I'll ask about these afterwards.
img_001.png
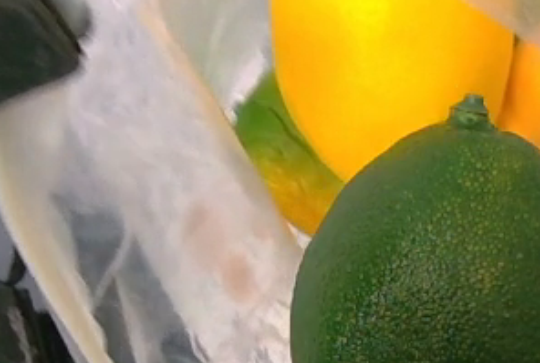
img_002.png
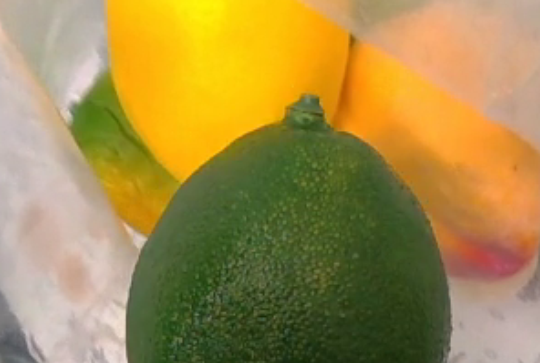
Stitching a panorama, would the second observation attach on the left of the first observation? no
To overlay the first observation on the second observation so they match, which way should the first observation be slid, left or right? left
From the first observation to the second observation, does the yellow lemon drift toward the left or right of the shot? left
